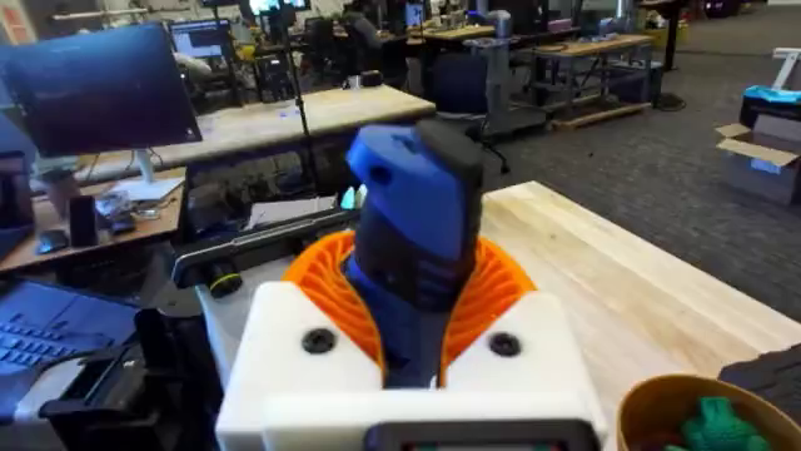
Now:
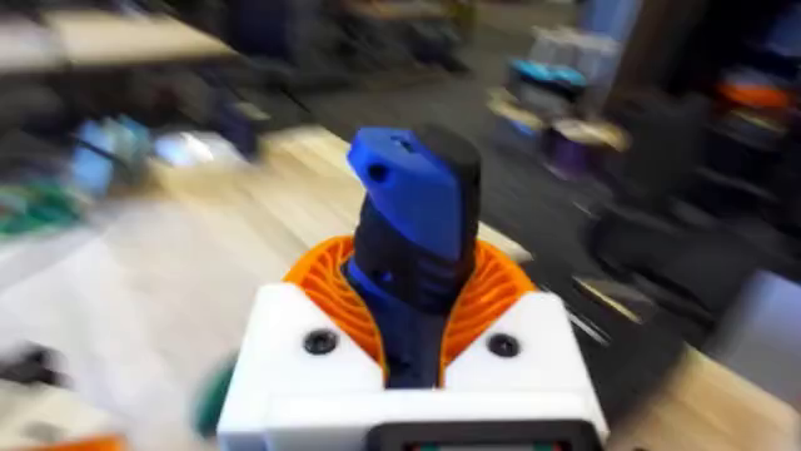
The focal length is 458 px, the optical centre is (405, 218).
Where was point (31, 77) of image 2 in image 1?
[286, 144]
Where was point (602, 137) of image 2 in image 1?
out of view
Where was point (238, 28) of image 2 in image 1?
[439, 86]
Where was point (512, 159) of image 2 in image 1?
[745, 200]
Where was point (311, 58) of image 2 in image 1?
[504, 105]
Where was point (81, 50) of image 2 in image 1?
[320, 120]
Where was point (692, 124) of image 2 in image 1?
out of view
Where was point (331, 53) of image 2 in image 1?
[523, 99]
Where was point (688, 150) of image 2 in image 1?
out of view
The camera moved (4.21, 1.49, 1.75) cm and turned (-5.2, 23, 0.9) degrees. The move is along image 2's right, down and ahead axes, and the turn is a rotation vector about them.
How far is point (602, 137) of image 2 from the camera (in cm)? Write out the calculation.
In image 1: out of view, so can't triangulate
Estimated depth ≈ 297.1 cm
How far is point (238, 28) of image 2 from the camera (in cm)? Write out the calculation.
In image 1: (439, 86)
Lens distortion: small
Without the rotation = (439, 86) rotated by (5.2, -23, -0.9) degrees = (245, 31)
Shift in x = 245 - 238 = 7 px, too small to triangulate
Estimated depth ≈ 296.7 cm
